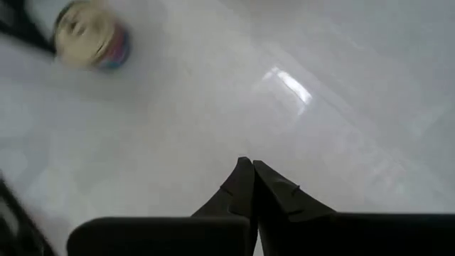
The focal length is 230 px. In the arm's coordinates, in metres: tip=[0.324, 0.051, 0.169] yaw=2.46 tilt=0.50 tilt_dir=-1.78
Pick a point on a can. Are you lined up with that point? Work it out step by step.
Can: pixel (90, 35)
Where the gripper would land: (275, 156)
Gap right in the picture ≈ -0.216 m
Gap up in the picture ≈ 0.148 m
Picture right, in the arm's axes = (cos(yaw), sin(yaw)) = (cos(2.46), sin(2.46)) = (-0.777, 0.630)
Picture up, in the arm's axes = (-sin(yaw), cos(yaw)) = (-0.630, -0.777)
Move = gap right · picture right + gap up · picture up = -0.216 · (-0.777, 0.630) + 0.148 · (-0.630, -0.777) = (0.075, -0.251) m
New position = tip + move = (0.324, 0.051) + (0.075, -0.251) = (0.399, -0.200) m
Length of the move = √(0.075² + (-0.251)²) = 0.262 m
Lined up (within 0.02 m)? 0.262 ≥ 0.02, so no
